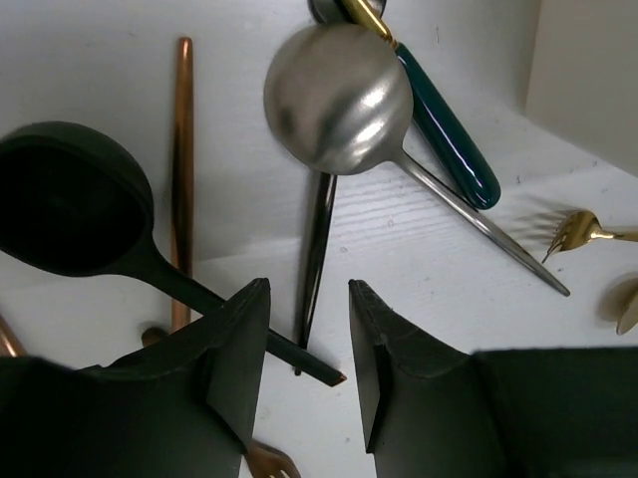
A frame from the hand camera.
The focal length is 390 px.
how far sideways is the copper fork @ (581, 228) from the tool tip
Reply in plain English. The horizontal offset in the image from the tool tip to the copper fork @ (581, 228) is 0.143 m right.
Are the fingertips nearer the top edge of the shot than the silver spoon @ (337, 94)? No.
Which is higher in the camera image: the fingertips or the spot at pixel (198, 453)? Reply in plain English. The fingertips are higher in the camera image.
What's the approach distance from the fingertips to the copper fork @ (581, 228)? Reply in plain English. In the gripper's forward direction, the gap from the tips to the copper fork @ (581, 228) measures 0.053 m.
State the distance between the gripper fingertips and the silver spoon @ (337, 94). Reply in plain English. Measured at the fingertips, my distance to the silver spoon @ (337, 94) is 0.070 m.
